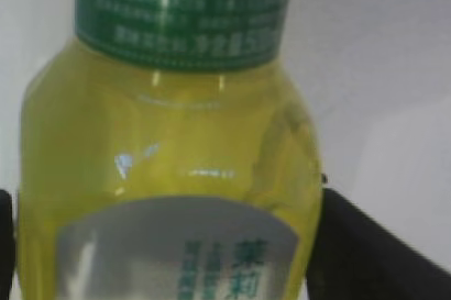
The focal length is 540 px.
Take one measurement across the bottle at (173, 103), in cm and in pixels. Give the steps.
Actual size ≈ 7.4 cm
Edge pixels: (24, 103), (300, 103)
Apparent size = 300 - 24 = 276 px
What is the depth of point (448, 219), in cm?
16.8
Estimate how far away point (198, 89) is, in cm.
8.8
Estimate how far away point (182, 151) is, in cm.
8.7
